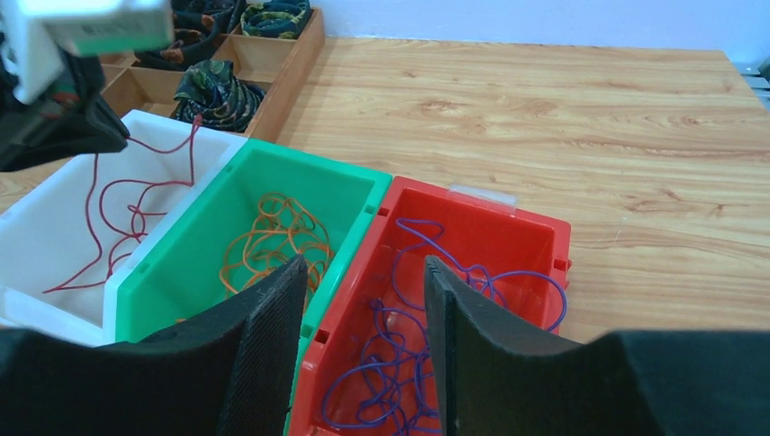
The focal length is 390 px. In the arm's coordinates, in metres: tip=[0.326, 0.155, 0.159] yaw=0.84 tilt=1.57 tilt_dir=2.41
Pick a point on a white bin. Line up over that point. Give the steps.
White bin: at (49, 249)
Where the gripper would land: (381, 382)
Error right in the image ≈ -0.249 m
Error up in the image ≈ 0.087 m
Image right, in the arm's axes = (cos(yaw), sin(yaw)) = (cos(0.84), sin(0.84)) = (0.667, 0.745)
Image up, in the arm's axes = (-sin(yaw), cos(yaw)) = (-0.745, 0.667)
Move = error right × image right + error up × image up = -0.249 × (0.667, 0.745) + 0.087 × (-0.745, 0.667) = (-0.231, -0.127) m
Goal = tip + move = (0.326, 0.155) + (-0.231, -0.127) = (0.095, 0.028) m
Distance to move = √((-0.231)² + (-0.127)²) = 0.264 m
Lined up to begin with (within 0.02 m)? 0.264 ≥ 0.02, so no
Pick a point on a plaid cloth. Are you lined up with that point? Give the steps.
Plaid cloth: at (212, 94)
Where the gripper would land: (381, 382)
Error right in the image ≈ -0.163 m
Error up in the image ≈ 0.252 m
Image right, in the arm's axes = (cos(yaw), sin(yaw)) = (cos(0.84), sin(0.84)) = (0.667, 0.745)
Image up, in the arm's axes = (-sin(yaw), cos(yaw)) = (-0.745, 0.667)
Move = error right × image right + error up × image up = -0.163 × (0.667, 0.745) + 0.252 × (-0.745, 0.667) = (-0.296, 0.047) m
Goal = tip + move = (0.326, 0.155) + (-0.296, 0.047) = (0.030, 0.202) m
Distance to move = √((-0.296)² + 0.047²) = 0.300 m
Lined up (within 0.02 m)? 0.300 ≥ 0.02, so no
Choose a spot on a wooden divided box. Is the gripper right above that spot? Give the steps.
Wooden divided box: at (145, 84)
Where the gripper would land: (381, 382)
Error right in the image ≈ -0.264 m
Error up in the image ≈ 0.311 m
Image right, in the arm's axes = (cos(yaw), sin(yaw)) = (cos(0.84), sin(0.84)) = (0.667, 0.745)
Image up, in the arm's axes = (-sin(yaw), cos(yaw)) = (-0.745, 0.667)
Move = error right × image right + error up × image up = -0.264 × (0.667, 0.745) + 0.311 × (-0.745, 0.667) = (-0.408, 0.011) m
Goal = tip + move = (0.326, 0.155) + (-0.408, 0.011) = (-0.082, 0.166) m
Distance to move = √((-0.408)² + 0.011²) = 0.408 m
Lined up (within 0.02 m)? 0.408 ≥ 0.02, so no
